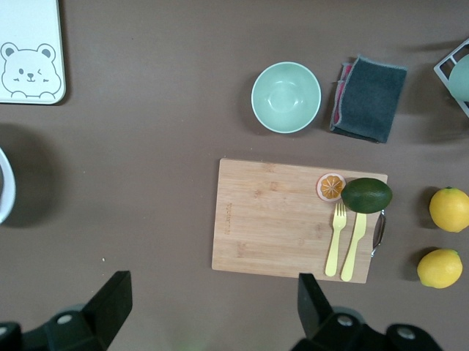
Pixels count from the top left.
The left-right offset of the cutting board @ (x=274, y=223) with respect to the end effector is 9.1 centimeters right.
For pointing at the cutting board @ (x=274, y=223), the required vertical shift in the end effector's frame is down.
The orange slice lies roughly 43.3 centimeters from the fingertips.
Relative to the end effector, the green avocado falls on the right.
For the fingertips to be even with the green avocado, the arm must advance 33.2 centimeters.
